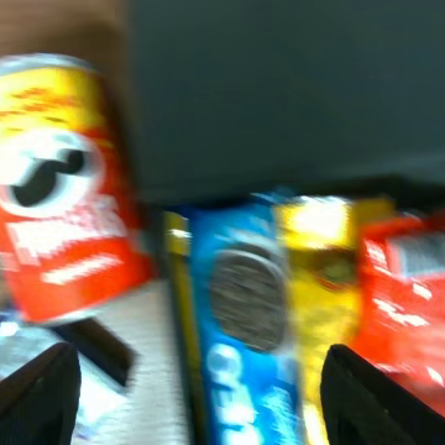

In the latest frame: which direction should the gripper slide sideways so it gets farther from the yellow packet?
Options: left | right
left
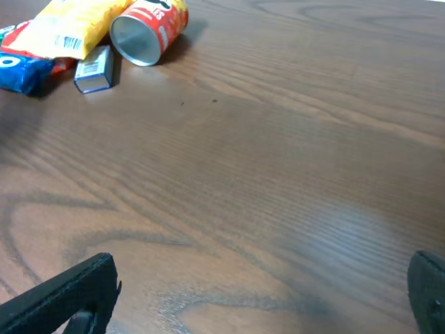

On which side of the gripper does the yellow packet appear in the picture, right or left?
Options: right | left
left
